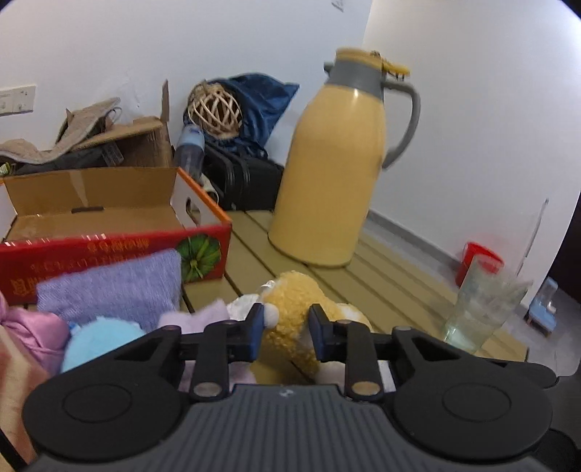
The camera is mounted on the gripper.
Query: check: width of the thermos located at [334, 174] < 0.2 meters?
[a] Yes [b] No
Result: [a]
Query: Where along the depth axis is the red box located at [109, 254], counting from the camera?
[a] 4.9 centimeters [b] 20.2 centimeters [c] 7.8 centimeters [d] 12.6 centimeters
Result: [b]
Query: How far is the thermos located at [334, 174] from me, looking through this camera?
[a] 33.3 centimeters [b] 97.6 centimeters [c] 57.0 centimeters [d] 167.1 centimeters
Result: [a]
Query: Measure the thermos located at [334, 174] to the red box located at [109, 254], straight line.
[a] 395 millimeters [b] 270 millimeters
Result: [b]
